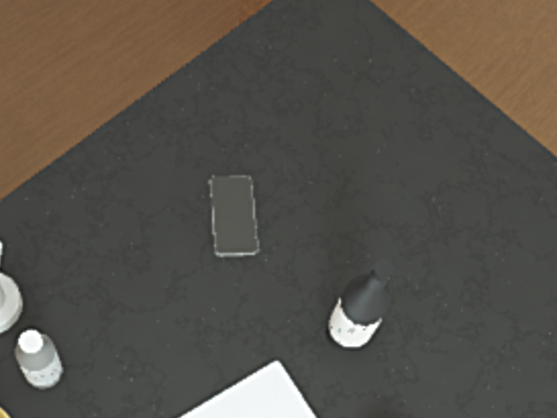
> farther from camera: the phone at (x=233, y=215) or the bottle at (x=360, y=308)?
The phone
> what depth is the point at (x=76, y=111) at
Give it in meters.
2.77 meters
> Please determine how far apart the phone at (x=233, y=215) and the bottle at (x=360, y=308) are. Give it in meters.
0.37 meters
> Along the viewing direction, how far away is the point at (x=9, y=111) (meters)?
2.75 meters
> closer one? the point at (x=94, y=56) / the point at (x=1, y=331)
The point at (x=1, y=331)
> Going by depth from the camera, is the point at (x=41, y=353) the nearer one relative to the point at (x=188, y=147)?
Yes
